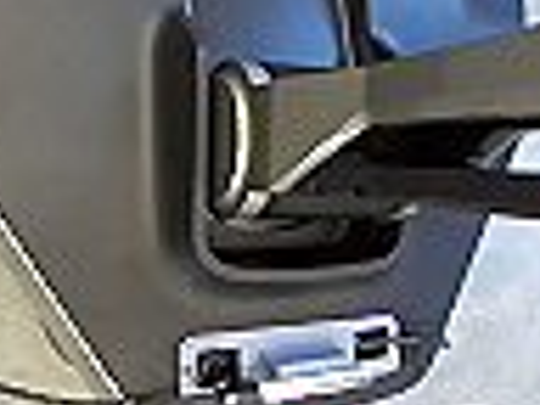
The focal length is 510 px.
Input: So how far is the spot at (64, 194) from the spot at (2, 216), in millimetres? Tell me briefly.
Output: Just about 47 mm.
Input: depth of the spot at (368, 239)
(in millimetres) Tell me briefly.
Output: It's 511 mm away.
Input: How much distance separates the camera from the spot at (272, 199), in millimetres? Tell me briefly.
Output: I'd estimate 376 mm.
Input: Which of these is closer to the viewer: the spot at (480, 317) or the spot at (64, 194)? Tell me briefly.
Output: The spot at (64, 194) is in front.
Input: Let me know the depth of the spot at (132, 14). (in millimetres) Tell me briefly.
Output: 402 mm from the camera.
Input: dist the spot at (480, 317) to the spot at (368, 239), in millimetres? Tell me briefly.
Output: Around 733 mm, point to point.
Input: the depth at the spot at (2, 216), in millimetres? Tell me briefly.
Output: It's 349 mm away.
